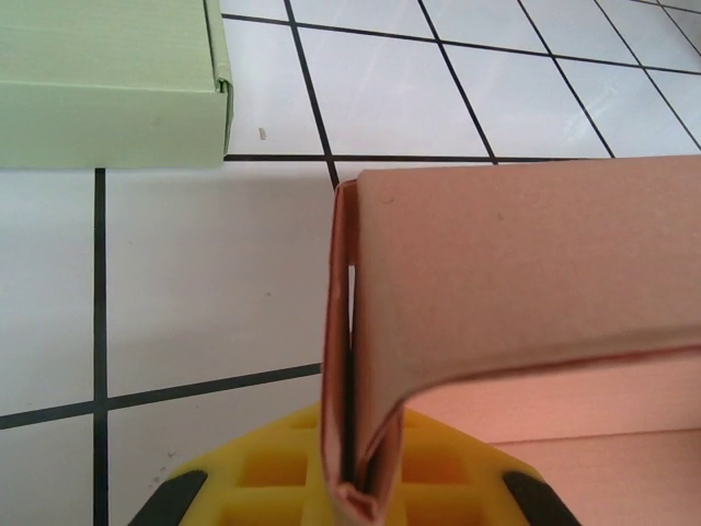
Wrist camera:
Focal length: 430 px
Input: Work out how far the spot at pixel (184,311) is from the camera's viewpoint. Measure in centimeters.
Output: The estimated depth of the spot at pixel (184,311) from the camera is 15.8 cm.
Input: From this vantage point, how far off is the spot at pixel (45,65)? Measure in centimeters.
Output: The spot at pixel (45,65) appears at a camera distance of 14.0 cm.
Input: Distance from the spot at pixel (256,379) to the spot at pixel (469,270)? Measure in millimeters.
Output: The spot at pixel (469,270) and the spot at pixel (256,379) are 107 mm apart.
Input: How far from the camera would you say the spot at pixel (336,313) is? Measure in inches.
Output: The camera sees the spot at pixel (336,313) at a depth of 3.1 in.
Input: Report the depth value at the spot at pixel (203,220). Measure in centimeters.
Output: The estimated depth of the spot at pixel (203,220) from the camera is 17.7 cm.
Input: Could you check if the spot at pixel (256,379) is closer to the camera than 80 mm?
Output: No.
